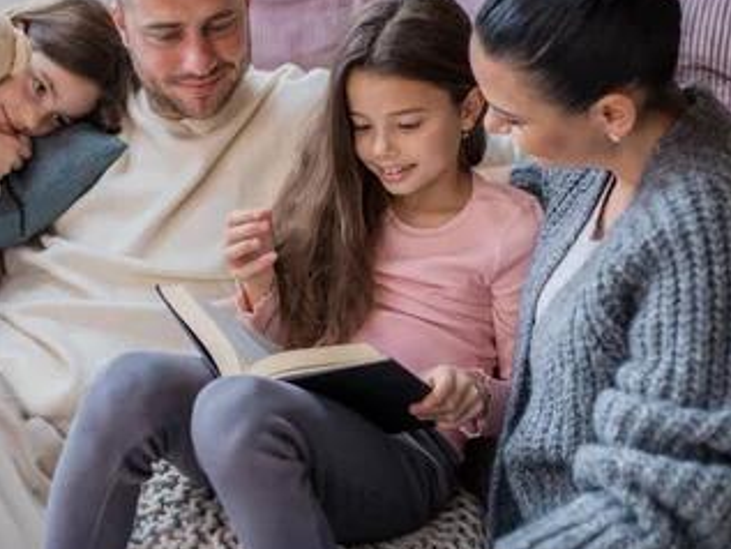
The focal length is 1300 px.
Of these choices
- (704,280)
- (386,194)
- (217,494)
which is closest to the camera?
(704,280)

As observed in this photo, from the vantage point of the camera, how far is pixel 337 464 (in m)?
1.33

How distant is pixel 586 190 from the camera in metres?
1.42

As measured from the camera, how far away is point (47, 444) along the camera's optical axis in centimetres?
163

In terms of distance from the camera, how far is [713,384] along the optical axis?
3.60ft

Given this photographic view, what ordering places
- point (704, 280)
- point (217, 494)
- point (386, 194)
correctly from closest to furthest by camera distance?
point (704, 280) → point (217, 494) → point (386, 194)

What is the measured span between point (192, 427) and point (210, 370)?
0.30 feet

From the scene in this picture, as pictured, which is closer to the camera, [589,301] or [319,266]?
[589,301]

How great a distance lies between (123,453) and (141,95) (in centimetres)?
67

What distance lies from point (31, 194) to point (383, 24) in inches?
23.4

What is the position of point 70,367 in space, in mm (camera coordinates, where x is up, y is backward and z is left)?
(-121, -1669, 383)

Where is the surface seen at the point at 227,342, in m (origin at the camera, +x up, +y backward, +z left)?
(-0.07, -1.34, 0.14)

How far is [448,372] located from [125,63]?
778 millimetres

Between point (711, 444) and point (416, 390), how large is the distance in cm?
34

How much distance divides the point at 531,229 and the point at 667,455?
0.47 m

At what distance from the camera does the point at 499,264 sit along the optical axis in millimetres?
1512

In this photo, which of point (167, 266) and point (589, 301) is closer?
point (589, 301)

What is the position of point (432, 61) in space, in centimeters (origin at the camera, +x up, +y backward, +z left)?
(24, -147, -8)

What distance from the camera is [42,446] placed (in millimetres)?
1626

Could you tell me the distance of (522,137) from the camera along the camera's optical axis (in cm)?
124

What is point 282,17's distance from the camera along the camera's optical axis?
2370mm

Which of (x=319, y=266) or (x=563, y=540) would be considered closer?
(x=563, y=540)

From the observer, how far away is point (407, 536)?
1437 millimetres
